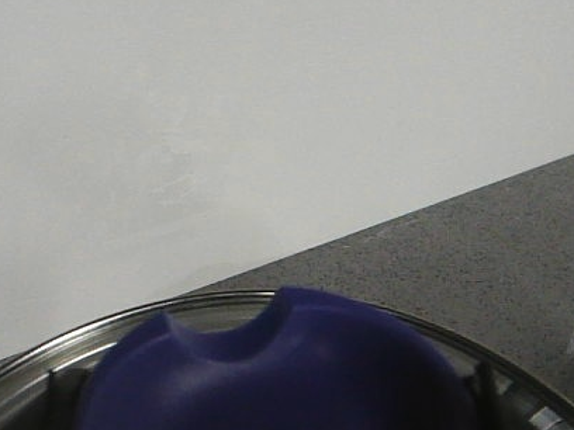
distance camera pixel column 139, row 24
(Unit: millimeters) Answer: I'd say 362 mm.
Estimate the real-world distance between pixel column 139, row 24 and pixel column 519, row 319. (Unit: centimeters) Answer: The distance is about 29.0 cm.
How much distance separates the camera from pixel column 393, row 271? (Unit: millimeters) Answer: Looks like 483 mm.
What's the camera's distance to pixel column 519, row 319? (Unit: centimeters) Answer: I'd estimate 44.0 cm.
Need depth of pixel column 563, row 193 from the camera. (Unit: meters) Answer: 0.575 m or so.
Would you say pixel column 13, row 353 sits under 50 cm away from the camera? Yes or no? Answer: Yes
